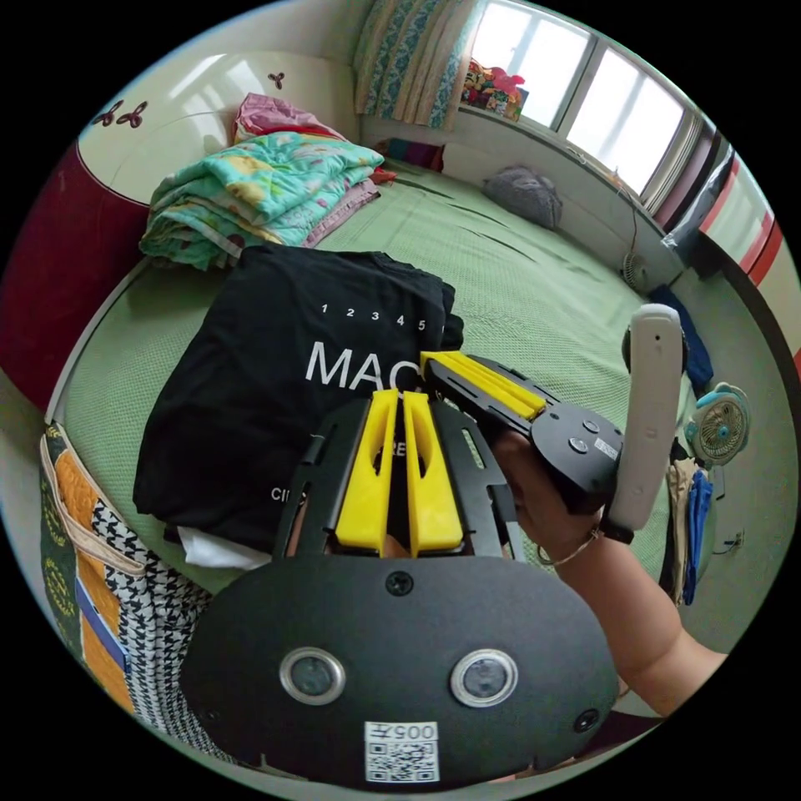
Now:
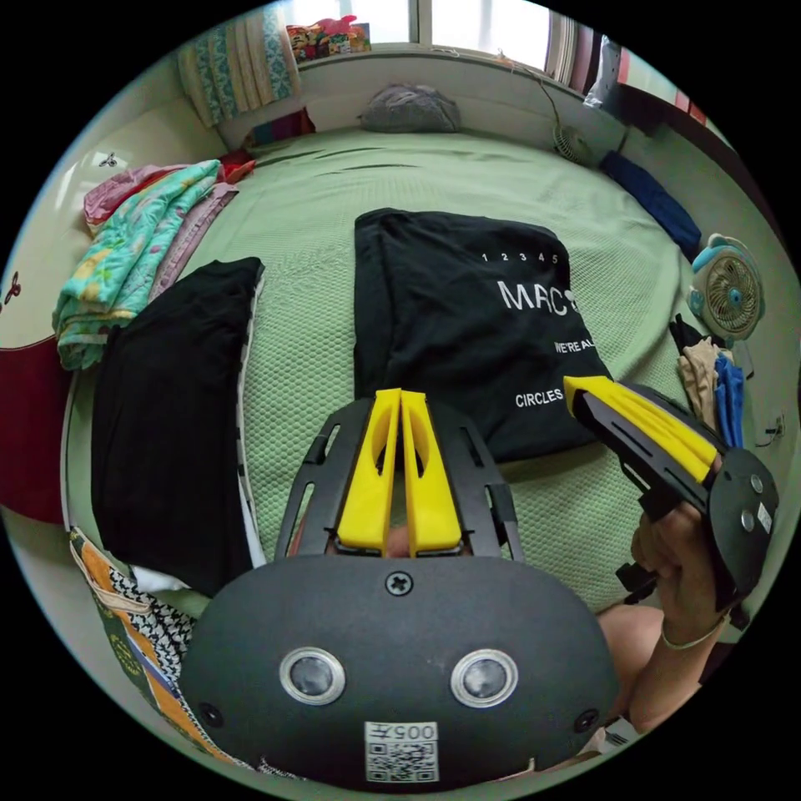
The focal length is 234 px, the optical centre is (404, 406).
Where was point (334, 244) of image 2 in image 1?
[494, 308]
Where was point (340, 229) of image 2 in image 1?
[495, 296]
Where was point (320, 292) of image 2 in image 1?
[491, 345]
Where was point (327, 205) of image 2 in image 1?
[478, 265]
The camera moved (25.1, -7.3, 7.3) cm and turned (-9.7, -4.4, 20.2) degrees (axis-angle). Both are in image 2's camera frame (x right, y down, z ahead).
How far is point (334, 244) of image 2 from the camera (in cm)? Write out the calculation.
In image 1: (494, 308)
Lens distortion: too large to triangulate
Depth ~ 33.3 cm
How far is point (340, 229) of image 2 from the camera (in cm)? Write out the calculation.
In image 1: (495, 296)
Lens distortion: too large to triangulate
Depth ~ 34.9 cm
